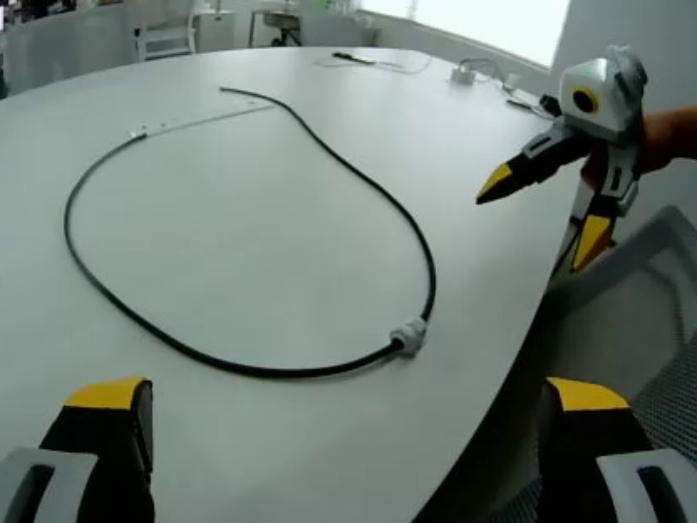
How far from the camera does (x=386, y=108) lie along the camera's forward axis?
773 mm

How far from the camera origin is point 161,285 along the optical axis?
0.910 feet

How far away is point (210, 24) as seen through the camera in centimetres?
280.7

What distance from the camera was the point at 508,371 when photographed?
10.99 inches

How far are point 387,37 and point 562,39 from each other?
4.682 feet

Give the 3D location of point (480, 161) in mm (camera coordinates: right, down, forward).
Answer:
(254, -188, 630)

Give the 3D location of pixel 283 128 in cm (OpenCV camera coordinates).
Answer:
(-11.2, -22.9, 57.5)

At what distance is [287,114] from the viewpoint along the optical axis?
0.63 m

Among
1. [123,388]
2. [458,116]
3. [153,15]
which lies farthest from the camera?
[153,15]

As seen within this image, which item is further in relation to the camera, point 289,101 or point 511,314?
point 289,101

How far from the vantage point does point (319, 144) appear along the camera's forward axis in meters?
0.54

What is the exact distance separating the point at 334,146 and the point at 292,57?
2.581 feet

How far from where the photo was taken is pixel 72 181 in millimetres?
354

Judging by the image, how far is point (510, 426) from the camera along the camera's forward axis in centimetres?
26.1

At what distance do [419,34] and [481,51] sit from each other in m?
0.54

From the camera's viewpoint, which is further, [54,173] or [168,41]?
[168,41]

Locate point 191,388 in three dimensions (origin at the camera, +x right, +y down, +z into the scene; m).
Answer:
(-0.107, 0.090, 0.218)

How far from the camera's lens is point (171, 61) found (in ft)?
2.90

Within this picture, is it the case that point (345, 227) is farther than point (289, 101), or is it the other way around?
point (289, 101)

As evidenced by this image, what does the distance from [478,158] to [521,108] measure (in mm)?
861

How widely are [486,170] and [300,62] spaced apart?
774 millimetres

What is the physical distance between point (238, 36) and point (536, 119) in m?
3.42

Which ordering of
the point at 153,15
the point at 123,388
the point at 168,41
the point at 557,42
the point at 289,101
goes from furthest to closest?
the point at 168,41 → the point at 153,15 → the point at 557,42 → the point at 289,101 → the point at 123,388
